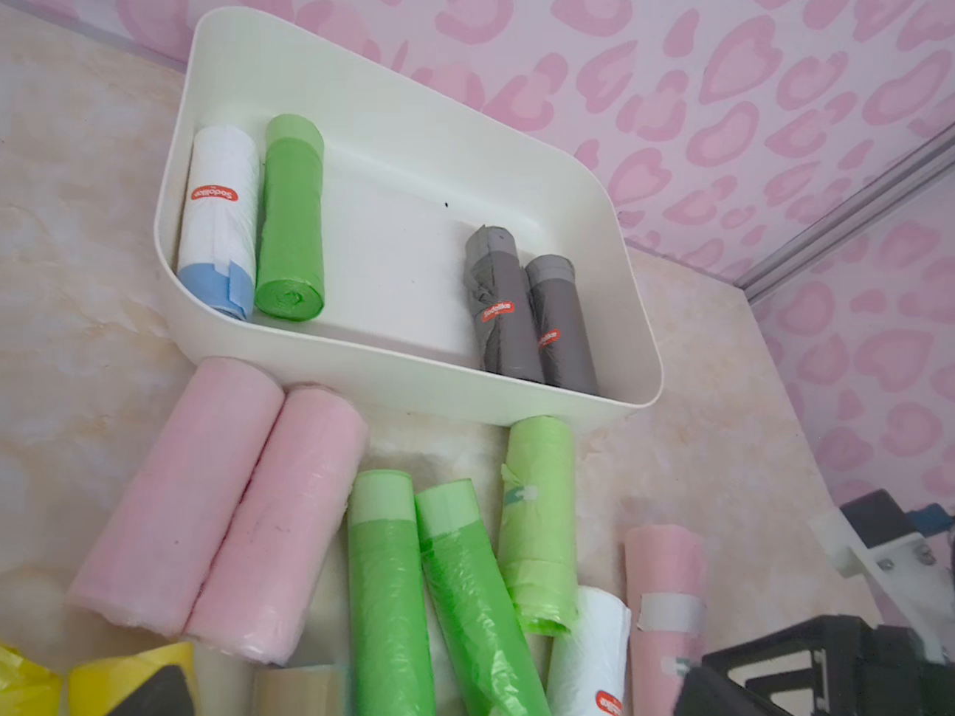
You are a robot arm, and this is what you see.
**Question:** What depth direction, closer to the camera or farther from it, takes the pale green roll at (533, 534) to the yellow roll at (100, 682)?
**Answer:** closer

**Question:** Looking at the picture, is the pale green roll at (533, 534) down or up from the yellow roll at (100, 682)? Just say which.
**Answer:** up

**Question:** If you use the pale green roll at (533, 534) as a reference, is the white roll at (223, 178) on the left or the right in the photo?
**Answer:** left

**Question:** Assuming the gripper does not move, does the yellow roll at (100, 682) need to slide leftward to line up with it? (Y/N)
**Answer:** N

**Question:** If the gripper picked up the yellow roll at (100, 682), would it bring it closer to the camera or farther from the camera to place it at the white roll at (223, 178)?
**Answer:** farther

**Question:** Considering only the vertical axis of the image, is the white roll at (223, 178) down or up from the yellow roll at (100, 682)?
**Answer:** up

